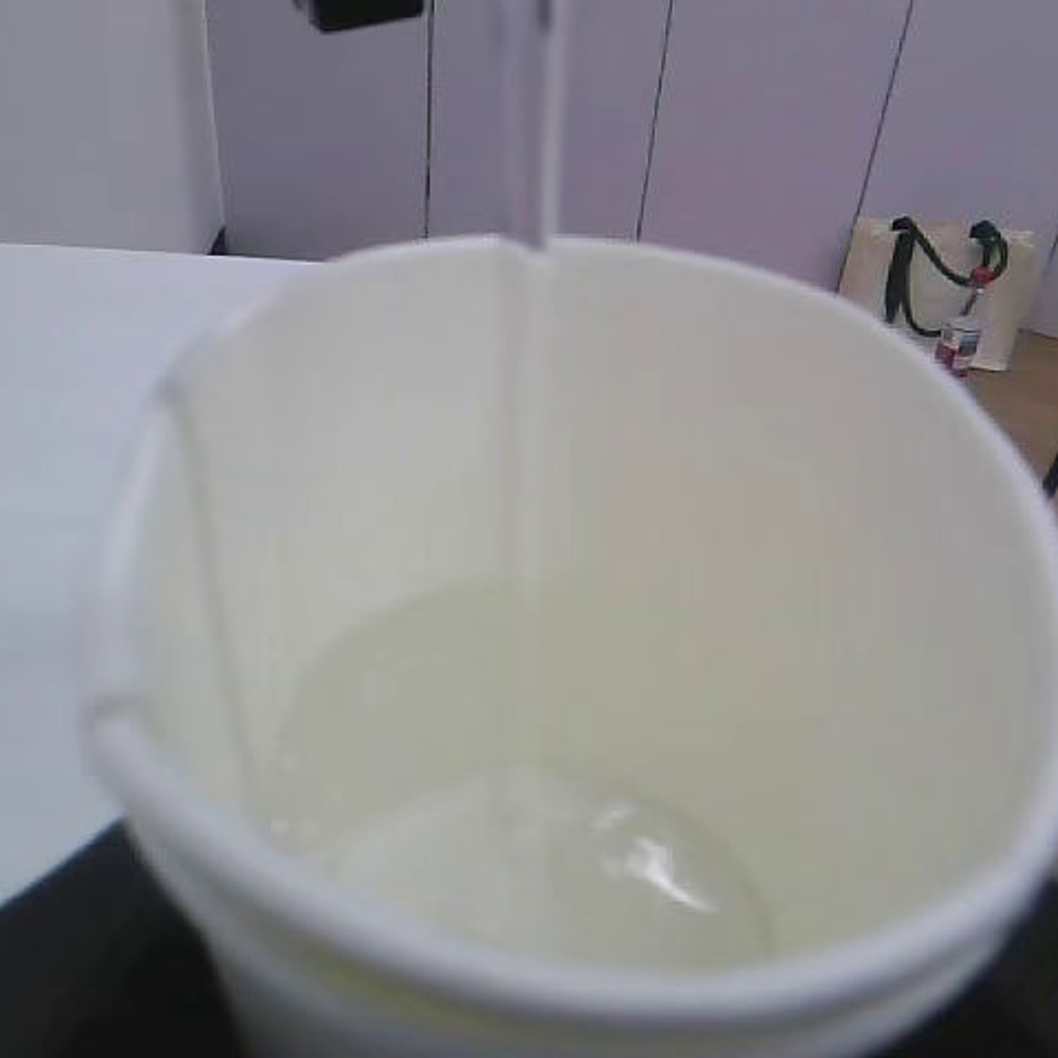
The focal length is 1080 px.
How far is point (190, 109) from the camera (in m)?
1.452
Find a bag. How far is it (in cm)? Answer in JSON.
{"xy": [907, 270], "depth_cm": 178.4}
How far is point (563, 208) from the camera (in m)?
1.681
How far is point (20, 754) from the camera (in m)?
0.244
